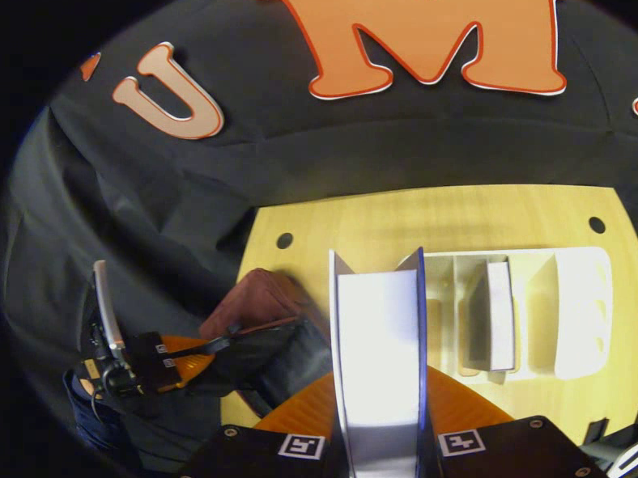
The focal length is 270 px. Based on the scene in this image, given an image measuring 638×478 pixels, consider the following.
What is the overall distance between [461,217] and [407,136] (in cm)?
28.0

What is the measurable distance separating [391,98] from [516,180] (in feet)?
1.338

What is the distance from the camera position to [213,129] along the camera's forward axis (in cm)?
44.0

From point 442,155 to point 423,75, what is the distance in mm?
227

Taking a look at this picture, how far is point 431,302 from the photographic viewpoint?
1.549 feet

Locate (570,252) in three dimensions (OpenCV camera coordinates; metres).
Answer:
(0.366, 0.013, 0.256)

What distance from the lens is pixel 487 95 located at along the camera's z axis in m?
0.256

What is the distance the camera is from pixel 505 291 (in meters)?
0.246

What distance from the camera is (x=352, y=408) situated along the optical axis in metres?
0.087

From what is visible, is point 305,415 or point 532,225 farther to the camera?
point 532,225

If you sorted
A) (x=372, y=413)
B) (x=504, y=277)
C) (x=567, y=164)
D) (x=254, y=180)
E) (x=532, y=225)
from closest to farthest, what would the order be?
(x=372, y=413), (x=504, y=277), (x=567, y=164), (x=532, y=225), (x=254, y=180)

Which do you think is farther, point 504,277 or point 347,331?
point 504,277

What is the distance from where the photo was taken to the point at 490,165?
447 mm

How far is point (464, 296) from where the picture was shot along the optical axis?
414 millimetres

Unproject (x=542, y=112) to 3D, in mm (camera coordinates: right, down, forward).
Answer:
(313, -236, 242)

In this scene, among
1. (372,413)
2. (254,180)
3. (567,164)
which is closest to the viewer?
(372,413)

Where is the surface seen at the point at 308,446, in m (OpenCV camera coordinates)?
(-0.008, 0.074, 0.059)

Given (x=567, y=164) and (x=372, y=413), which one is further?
(x=567, y=164)

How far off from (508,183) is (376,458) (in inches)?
26.65

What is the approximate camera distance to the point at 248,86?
1.068 feet

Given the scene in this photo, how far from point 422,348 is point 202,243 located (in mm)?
761

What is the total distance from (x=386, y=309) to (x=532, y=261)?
366 millimetres

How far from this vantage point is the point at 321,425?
0.077m
